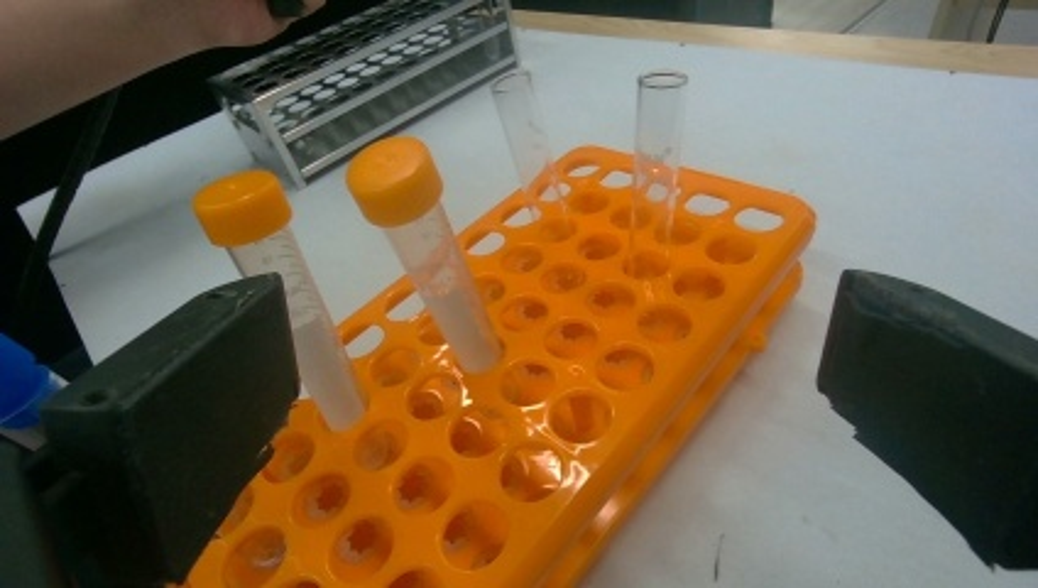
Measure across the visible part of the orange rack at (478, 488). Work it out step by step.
Physical span ≈ 12.4 cm
Edge pixels: (377, 298), (633, 503)
Apparent span = √((633 − 377)² + (503 − 298)²) = 328 px
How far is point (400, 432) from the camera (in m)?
0.17
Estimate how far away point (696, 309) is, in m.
0.18
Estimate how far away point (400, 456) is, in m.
0.17
